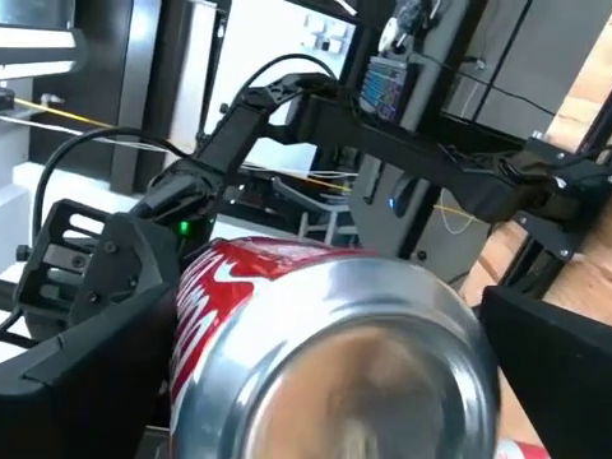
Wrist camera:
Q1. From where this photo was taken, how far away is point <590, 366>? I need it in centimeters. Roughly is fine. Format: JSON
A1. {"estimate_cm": 7}

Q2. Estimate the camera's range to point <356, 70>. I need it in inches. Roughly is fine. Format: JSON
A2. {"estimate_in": 116}

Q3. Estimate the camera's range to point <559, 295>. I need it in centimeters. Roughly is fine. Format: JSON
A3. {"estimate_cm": 56}

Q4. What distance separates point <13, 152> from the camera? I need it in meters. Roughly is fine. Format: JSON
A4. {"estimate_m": 3.18}

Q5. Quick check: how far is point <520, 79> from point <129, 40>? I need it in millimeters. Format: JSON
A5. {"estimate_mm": 2646}

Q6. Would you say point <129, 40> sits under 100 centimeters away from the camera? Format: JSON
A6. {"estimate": false}

